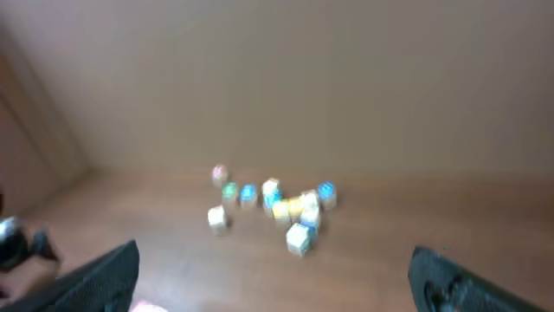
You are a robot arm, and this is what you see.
the pale bird-marked cube @ (297, 234) left or right of hand	right
fingers to the pale bird-marked cube @ (297, 234) forward along the gripper's axis (cm)	32.5
